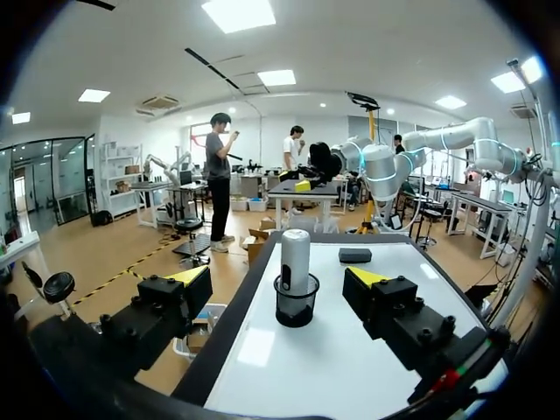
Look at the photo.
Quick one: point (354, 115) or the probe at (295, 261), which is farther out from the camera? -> point (354, 115)
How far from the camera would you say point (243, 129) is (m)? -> 5.28 meters
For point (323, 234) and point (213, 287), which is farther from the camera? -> point (213, 287)
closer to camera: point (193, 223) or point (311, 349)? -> point (311, 349)
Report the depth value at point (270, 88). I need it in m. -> 3.32 meters
